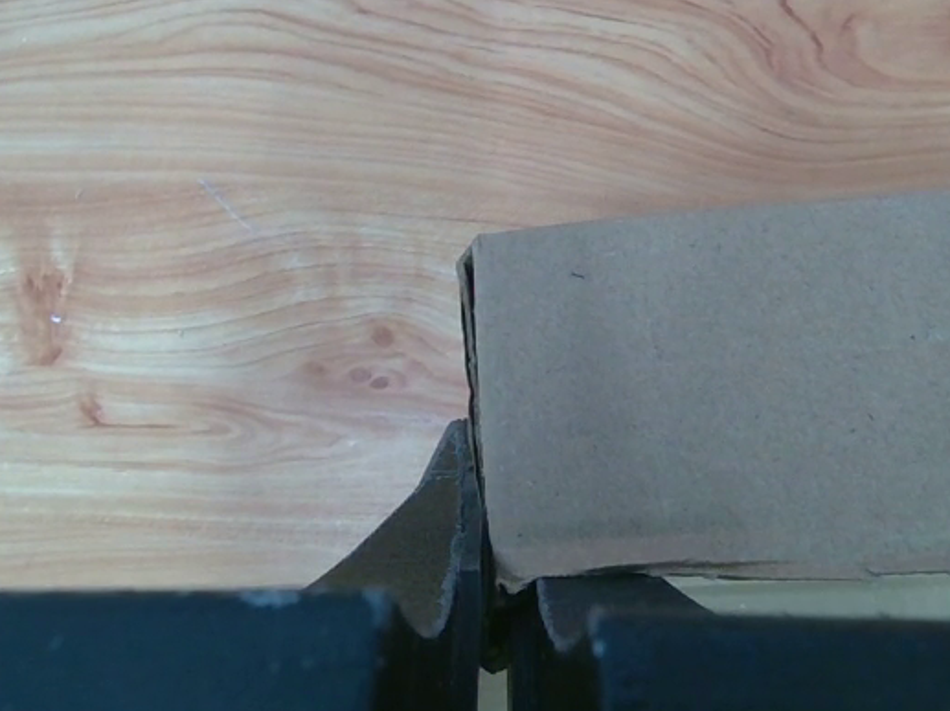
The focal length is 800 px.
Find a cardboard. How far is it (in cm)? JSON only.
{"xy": [921, 383], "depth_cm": 9.2}
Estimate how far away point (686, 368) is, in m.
0.10
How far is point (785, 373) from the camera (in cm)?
9.4
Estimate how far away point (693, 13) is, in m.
0.20
